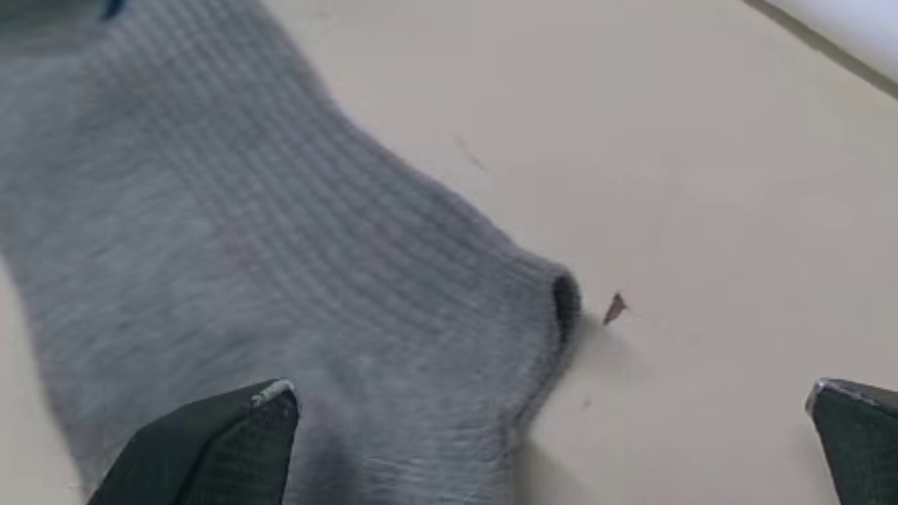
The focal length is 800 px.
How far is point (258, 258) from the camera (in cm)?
14.4
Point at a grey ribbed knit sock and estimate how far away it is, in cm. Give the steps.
Position in the image: (201, 234)
Edge pixels: (75, 456), (370, 138)
Size in pixels = √((370 − 75)² + (456 − 138)²) = 434 px
Actual size ≈ 7.8 cm
Distance = focal length × actual size ÷ size in pixels = 800 × 7.8 ÷ 434 = 14.4 cm
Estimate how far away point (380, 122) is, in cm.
16.0
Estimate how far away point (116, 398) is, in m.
0.129
